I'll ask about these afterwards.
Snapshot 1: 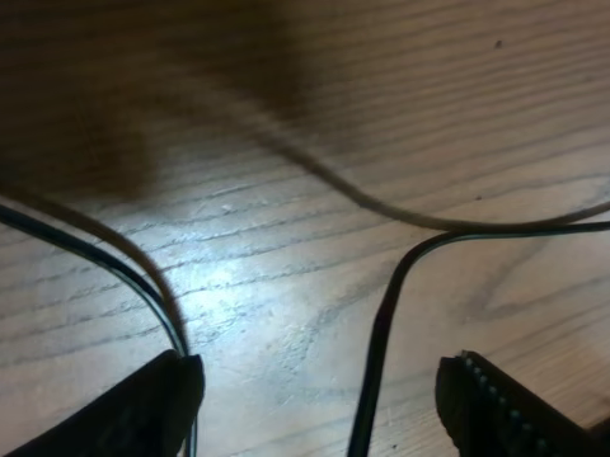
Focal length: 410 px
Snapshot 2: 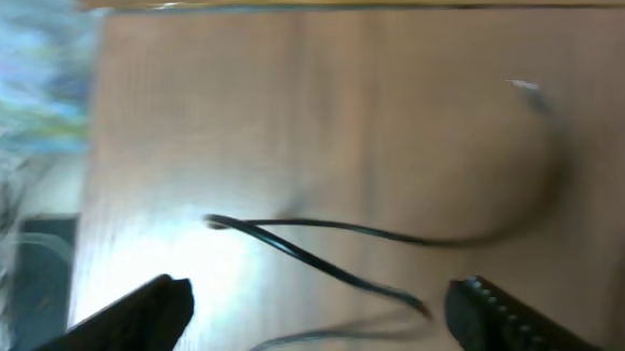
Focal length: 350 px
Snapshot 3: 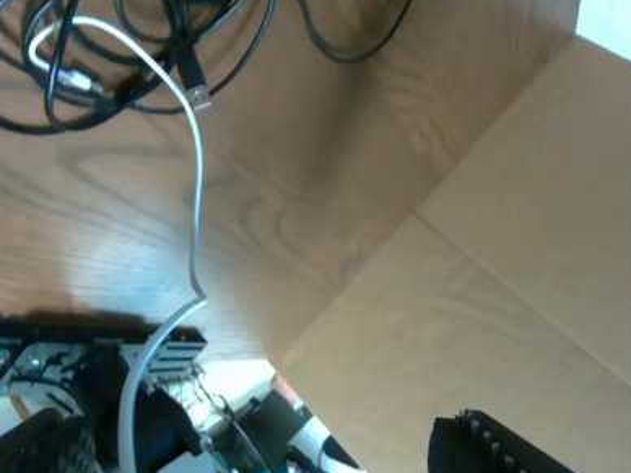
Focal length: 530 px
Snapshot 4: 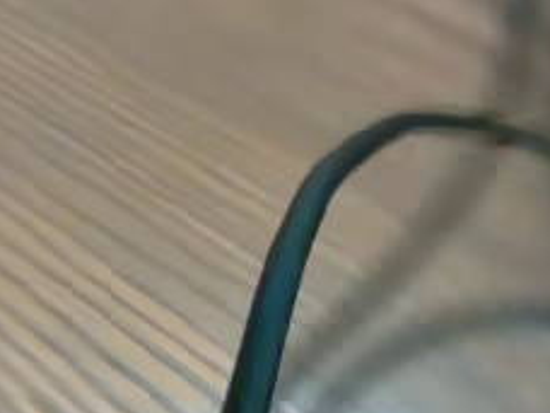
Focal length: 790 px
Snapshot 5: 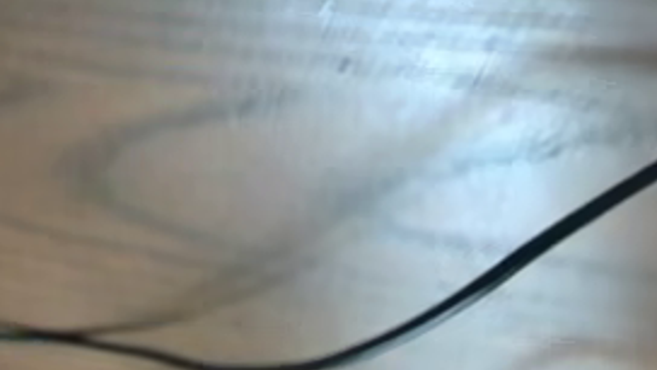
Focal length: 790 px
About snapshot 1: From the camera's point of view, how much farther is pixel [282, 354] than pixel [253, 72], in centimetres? 4.2 cm
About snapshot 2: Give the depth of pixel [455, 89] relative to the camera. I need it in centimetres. 31.0 cm
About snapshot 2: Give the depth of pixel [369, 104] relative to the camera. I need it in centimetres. 31.3 cm
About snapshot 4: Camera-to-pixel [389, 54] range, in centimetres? 23.8 cm
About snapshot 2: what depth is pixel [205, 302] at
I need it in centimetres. 30.2 cm
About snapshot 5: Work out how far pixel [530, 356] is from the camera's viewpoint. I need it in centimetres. 29.1 cm
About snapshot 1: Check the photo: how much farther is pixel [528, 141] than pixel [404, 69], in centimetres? 2.9 cm
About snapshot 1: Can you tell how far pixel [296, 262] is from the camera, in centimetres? 15.3 cm
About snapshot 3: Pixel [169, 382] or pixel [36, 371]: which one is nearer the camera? pixel [36, 371]
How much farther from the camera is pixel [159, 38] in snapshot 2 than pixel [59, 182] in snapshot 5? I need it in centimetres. 5.2 cm
